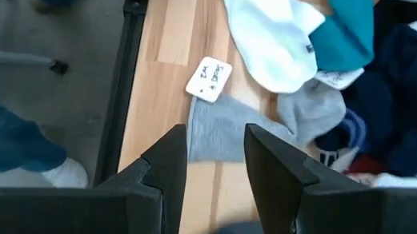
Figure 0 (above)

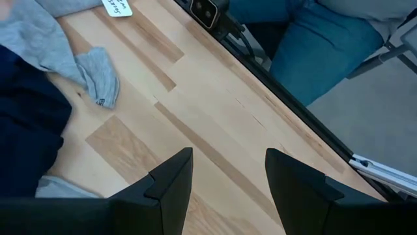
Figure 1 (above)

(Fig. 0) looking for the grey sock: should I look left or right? Right.
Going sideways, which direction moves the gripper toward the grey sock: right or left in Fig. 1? Left.
